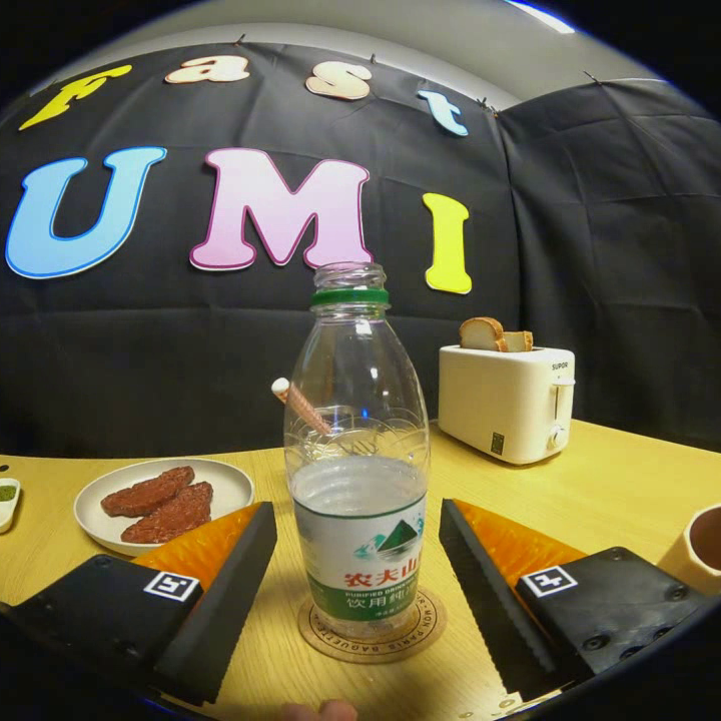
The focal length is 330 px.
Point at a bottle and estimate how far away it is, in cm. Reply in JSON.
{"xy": [356, 451], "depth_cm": 11.7}
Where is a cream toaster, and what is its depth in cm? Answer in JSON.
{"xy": [509, 401], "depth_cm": 37.8}
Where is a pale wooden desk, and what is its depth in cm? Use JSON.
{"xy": [594, 491], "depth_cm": 29.2}
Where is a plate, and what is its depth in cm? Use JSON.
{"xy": [229, 483], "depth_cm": 32.9}
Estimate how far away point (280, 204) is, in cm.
51.0
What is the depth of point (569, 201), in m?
0.765
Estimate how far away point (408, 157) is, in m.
0.658
